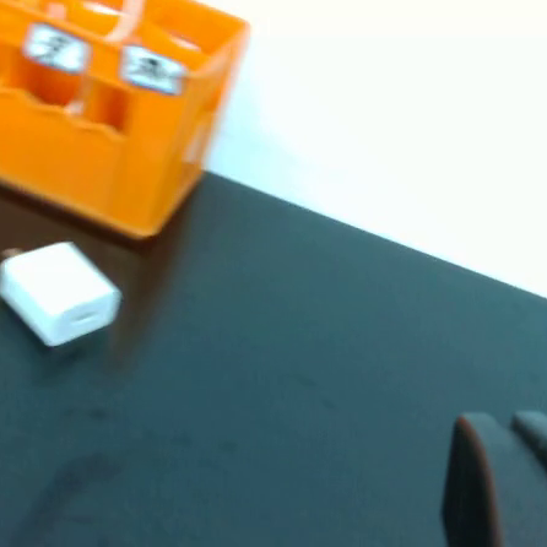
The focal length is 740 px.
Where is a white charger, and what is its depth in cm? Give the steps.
Location: (61, 296)
Edges: (21, 252), (94, 330)
Apparent span = √((94 - 21)² + (330 - 252)²) = 107 px
Actual span ≈ 6.4 cm
Distance from the camera = focal length · actual span / apparent span = 740 · 6.4 / 107 = 44.3 cm
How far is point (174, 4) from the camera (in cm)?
57.7
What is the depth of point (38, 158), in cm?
52.6
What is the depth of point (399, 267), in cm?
60.8
